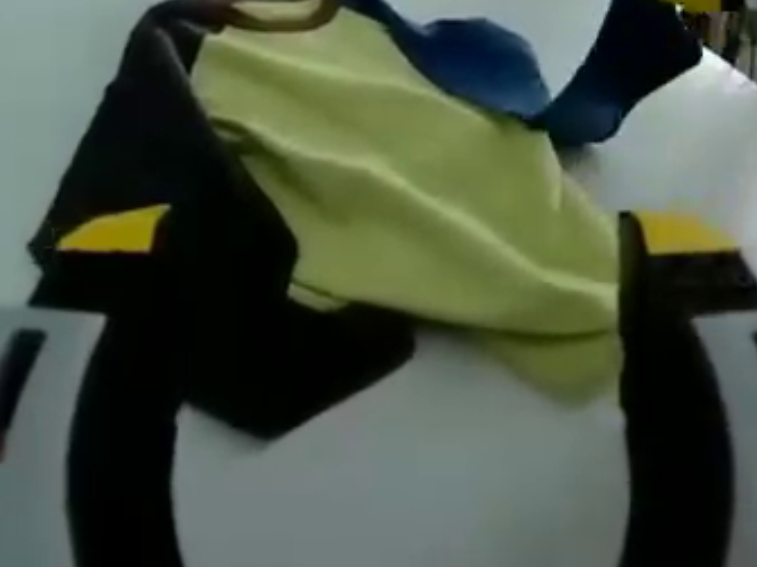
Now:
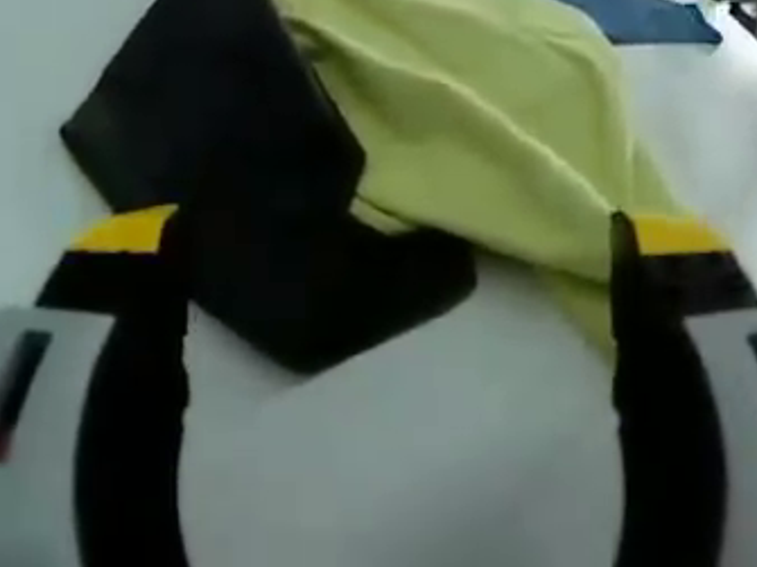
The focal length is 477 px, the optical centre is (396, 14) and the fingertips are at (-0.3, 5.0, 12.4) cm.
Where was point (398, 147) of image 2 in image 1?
[328, 231]
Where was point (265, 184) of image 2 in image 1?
[210, 275]
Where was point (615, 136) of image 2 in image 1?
[540, 193]
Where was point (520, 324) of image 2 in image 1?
[465, 380]
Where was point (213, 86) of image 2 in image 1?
[155, 191]
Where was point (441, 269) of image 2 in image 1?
[384, 335]
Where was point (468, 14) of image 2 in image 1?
[390, 88]
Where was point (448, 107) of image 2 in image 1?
[372, 189]
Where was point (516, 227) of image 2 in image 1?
[449, 294]
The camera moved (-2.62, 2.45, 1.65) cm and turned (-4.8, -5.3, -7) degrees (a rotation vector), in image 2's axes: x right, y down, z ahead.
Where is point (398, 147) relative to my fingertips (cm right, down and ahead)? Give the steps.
Match in image 1: (328, 231)
Lens distortion: too large to triangulate
Depth by eye ≈ 21.2 cm
Right of the camera ≈ 0.1 cm
Down from the camera ≈ 6.1 cm
Offset = (right, down, depth) - fingertips = (0.1, 6.1, 21.2) - (-0.3, 5.0, 12.4) = (0.4, 1.1, 8.8) cm
Between the fingers? no
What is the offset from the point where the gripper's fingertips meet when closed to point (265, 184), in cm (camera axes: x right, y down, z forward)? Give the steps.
Match in image 1: (210, 275)
Lens distortion: too large to triangulate
Depth by eye ≈ 17.6 cm
Right of the camera ≈ -5.2 cm
Down from the camera ≈ 6.7 cm
Offset = (right, down, depth) - fingertips = (-5.2, 6.7, 17.6) - (-0.3, 5.0, 12.4) = (-4.9, 1.7, 5.2) cm
Between the fingers? no
